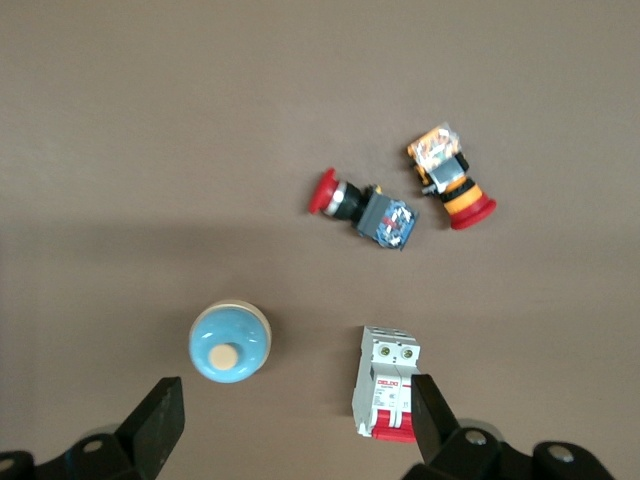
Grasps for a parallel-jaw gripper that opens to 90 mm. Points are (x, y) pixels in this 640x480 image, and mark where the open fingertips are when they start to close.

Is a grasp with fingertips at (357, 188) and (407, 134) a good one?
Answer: No

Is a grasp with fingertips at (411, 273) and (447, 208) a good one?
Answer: No

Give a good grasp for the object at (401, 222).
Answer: [[345, 242], [377, 174]]

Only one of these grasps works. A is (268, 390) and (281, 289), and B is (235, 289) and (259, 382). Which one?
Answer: B

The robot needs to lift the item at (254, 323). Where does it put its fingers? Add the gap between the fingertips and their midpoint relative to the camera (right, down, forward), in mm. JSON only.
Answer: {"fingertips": [[182, 316], [279, 359]], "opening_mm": 85, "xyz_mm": [-73, 78, 311]}

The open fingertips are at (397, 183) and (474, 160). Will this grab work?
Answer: Yes

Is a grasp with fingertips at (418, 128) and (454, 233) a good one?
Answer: Yes

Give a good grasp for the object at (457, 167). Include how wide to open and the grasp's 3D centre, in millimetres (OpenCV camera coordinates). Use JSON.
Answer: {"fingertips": [[410, 195], [474, 171]], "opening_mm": 56, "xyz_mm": [97, -47, 311]}

